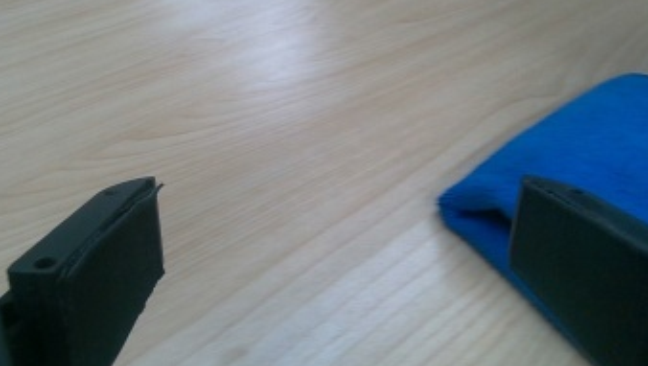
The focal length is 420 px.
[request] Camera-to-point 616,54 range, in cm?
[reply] 29.1 cm
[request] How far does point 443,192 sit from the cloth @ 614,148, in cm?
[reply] 7.5 cm
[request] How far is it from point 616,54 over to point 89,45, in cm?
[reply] 35.0 cm
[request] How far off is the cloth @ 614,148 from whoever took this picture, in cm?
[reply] 18.9 cm
